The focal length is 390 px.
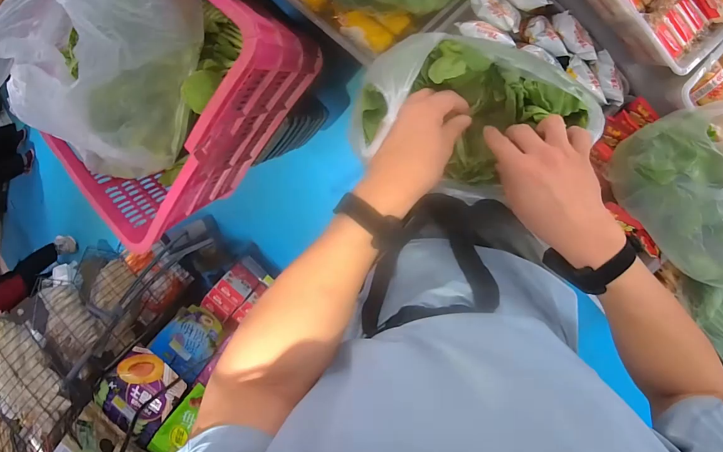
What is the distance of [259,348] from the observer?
343mm

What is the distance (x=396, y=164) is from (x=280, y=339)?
0.201m

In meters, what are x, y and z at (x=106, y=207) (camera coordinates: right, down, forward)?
(-0.457, -0.032, 0.571)

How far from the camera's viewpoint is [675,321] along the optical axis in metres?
0.282

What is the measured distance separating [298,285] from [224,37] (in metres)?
0.504

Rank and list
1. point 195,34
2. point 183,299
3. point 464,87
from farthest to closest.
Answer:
point 183,299
point 195,34
point 464,87

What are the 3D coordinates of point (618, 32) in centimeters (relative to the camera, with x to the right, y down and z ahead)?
(38.2, -31.3, 44.9)

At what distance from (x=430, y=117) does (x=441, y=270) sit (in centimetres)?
19.4

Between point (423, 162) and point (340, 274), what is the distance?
136 millimetres

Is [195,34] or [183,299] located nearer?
[195,34]

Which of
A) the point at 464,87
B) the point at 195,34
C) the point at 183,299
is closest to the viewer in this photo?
the point at 464,87

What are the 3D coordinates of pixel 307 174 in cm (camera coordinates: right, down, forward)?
(-25.0, -23.0, 173.3)

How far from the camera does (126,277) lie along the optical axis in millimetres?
1374

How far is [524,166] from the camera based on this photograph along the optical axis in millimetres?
346

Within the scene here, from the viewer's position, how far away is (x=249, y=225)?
1.623m

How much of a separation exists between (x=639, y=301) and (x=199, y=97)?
2.190 feet

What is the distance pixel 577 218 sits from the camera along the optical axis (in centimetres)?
32.1

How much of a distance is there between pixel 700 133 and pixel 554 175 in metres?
0.202

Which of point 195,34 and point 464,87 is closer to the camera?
point 464,87

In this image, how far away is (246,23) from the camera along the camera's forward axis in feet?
1.402

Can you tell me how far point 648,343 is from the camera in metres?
0.297

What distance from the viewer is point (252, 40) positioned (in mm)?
432
